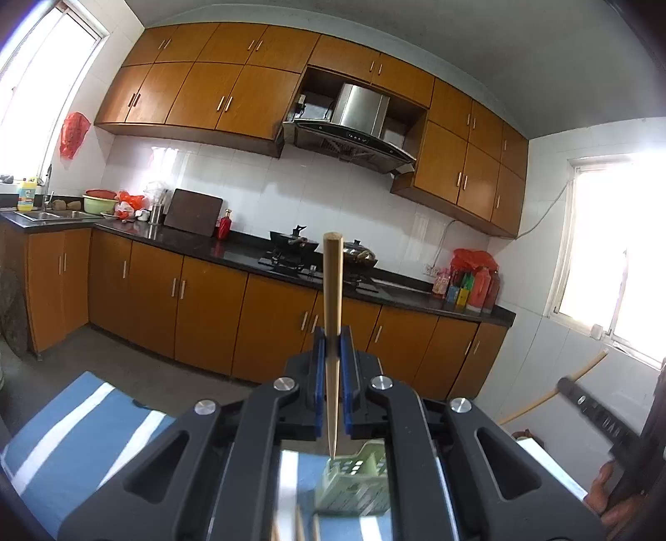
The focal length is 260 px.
Report the depth value at the surface at column 296, row 219. Give it in m. No need to be exact. Number only.
=> 1.9
The green holder at pixel column 354, row 487 is less than 0.6m from camera, true?
=> Yes.
Depth of the surface at column 214, row 303 from the viewer in m? No need to be exact. Number only.
=> 1.3
Depth estimate for the surface at column 285, row 97, please. Give it in m. No need to be exact. Number only.
=> 1.3
In terms of distance to the camera, which is greater: the surface at column 194, row 371 or the surface at column 423, row 257?
=> surface at column 423, row 257
If I'm looking through this camera, how far away is the surface at column 429, row 110 in m? No need to be exact. Number only.
=> 1.5
